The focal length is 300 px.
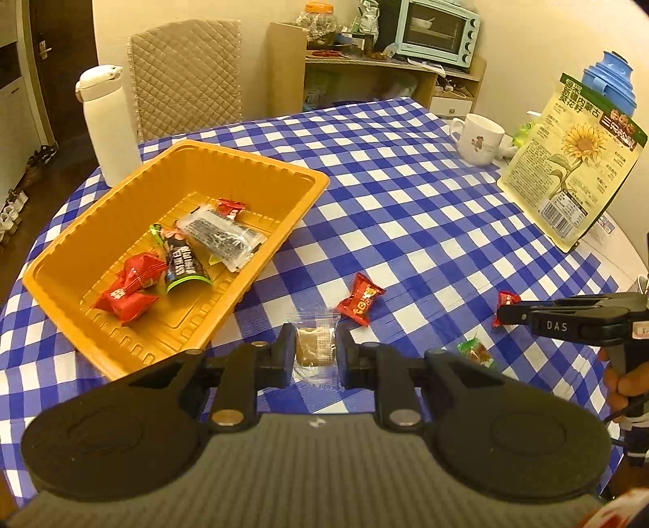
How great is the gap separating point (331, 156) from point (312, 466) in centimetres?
46.0

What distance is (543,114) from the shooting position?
36.9 cm

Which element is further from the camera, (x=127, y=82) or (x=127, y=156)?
(x=127, y=82)

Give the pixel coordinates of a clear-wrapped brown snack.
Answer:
[314,345]

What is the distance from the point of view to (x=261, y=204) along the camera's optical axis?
1.145 ft

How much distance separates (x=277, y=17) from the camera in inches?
38.10

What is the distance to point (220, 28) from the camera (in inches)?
32.60

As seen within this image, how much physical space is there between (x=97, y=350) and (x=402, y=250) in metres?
0.310

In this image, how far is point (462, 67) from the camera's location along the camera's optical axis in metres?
1.105

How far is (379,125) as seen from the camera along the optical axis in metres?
0.579

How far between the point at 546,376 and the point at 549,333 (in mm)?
112

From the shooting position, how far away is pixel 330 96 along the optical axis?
129.1cm

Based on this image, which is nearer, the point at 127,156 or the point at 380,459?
the point at 380,459

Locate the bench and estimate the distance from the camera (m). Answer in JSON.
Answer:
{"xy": [405, 211], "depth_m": 0.388}

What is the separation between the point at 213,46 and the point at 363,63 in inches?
21.76

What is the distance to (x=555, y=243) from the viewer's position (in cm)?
37.9

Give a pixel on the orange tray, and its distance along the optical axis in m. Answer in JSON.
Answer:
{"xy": [259, 267], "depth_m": 0.220}

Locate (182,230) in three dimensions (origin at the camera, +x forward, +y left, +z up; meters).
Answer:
(0.287, 0.137, 0.027)

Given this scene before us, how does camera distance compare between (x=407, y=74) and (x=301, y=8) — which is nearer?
(x=301, y=8)

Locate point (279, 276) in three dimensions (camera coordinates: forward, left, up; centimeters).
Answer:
(29.6, 3.7, -1.9)
